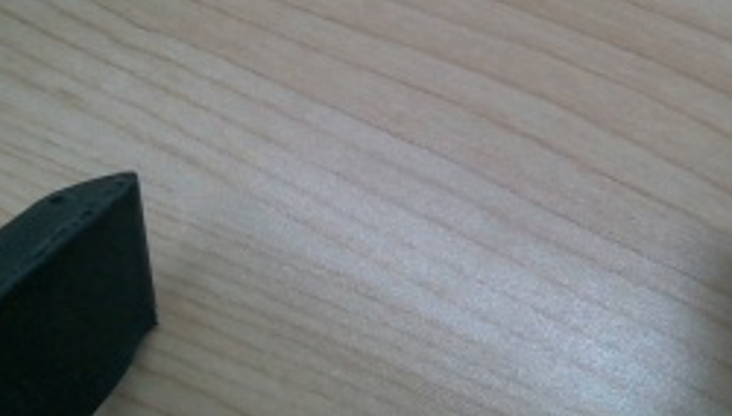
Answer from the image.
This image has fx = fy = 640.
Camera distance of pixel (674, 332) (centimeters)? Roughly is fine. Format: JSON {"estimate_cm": 10}
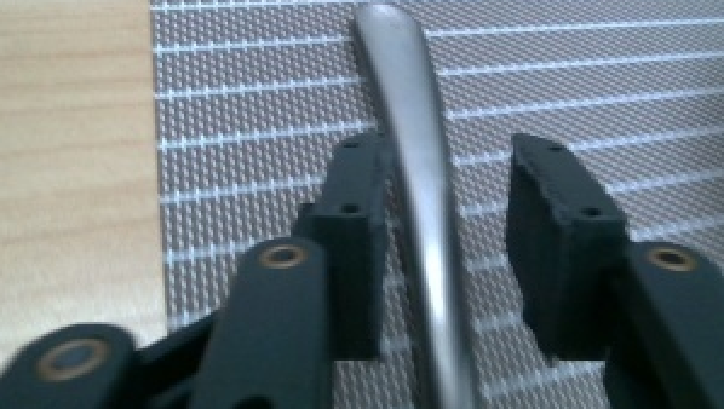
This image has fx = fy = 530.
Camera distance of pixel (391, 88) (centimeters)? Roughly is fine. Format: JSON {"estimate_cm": 12}
